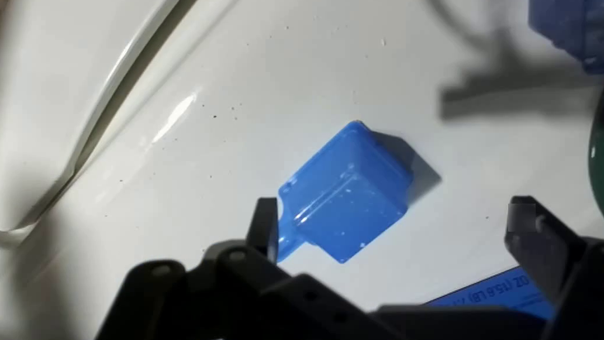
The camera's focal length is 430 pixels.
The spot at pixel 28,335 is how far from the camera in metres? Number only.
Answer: 0.365
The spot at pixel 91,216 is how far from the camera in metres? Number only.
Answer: 0.313
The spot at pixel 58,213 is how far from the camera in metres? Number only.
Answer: 0.316
